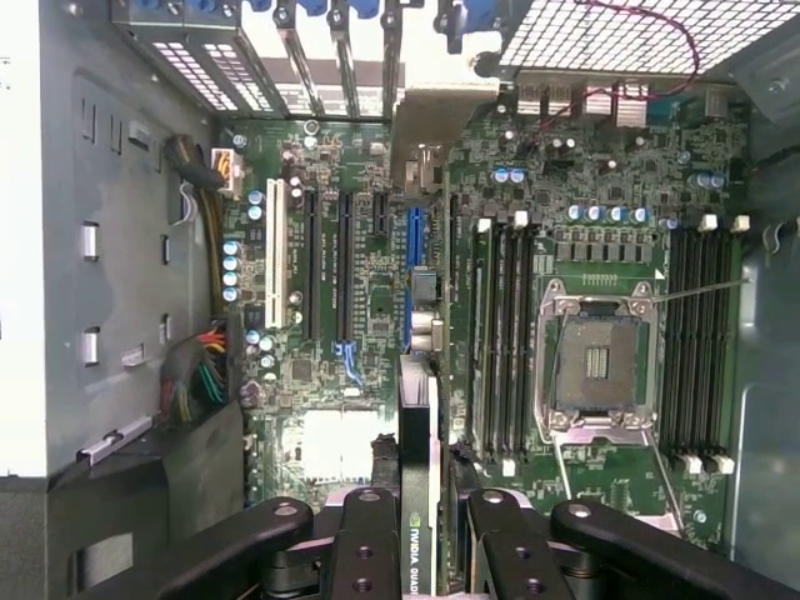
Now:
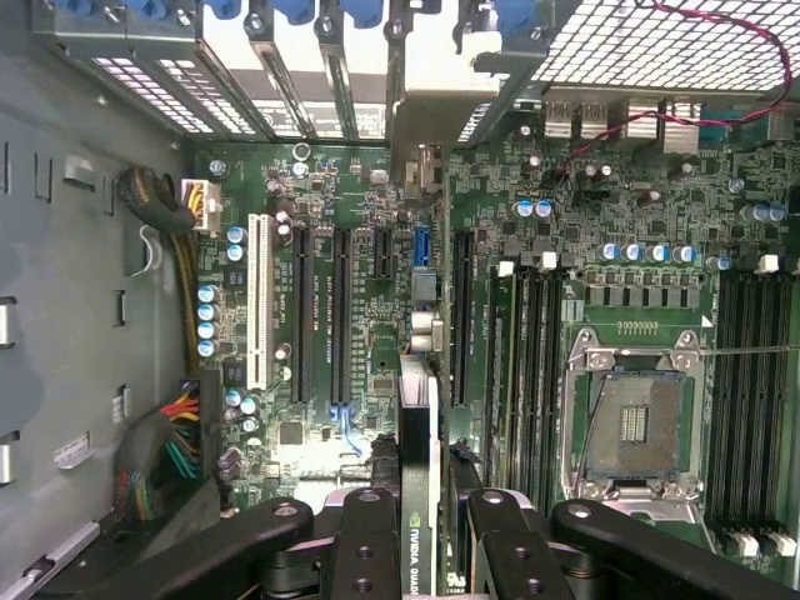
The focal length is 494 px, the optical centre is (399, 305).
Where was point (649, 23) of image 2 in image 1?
[590, 15]
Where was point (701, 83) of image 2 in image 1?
[645, 67]
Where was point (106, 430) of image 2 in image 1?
[155, 347]
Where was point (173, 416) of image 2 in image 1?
[206, 344]
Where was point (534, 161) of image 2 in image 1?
[509, 135]
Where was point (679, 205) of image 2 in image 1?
[635, 174]
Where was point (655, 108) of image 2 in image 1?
[609, 88]
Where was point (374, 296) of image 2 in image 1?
[373, 251]
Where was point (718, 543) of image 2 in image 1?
[668, 464]
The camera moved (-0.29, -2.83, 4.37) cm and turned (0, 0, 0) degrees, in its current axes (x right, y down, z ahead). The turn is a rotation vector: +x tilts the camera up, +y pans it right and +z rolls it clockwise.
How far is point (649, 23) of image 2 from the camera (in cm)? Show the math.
Match in image 1: (590, 15)
Lens distortion: small
With the camera's turn undone = (590, 15) rotated by (0, 0, 0) degrees = (590, 15)
Shift in x = 590 - 649 = -59 px
Pixels from centre = 590 - 399 = 191 px
Depth = (focal length · move right - pixels from centre · move ahead) / shift = (494 · (-0.29) - 191 · 4.37) / (-59) = (-143.26 - 834.67) / (-59) = -977.93 / (-59) = 16.6 cm
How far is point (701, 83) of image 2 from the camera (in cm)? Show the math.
Match in image 1: (645, 67)
Lens distortion: small
With the camera's turn undone = (645, 67) rotated by (0, 0, 0) degrees = (645, 67)
Shift in x = 645 - 701 = -56 px
Pixels from centre = 645 - 399 = 246 px
Depth = (focal length · move right - pixels from centre · move ahead) / shift = (494 · (-0.29) - 246 · 4.37) / (-56) = (-143.26 - 1075.02) / (-56) = -1218.28 / (-56) = 21.8 cm
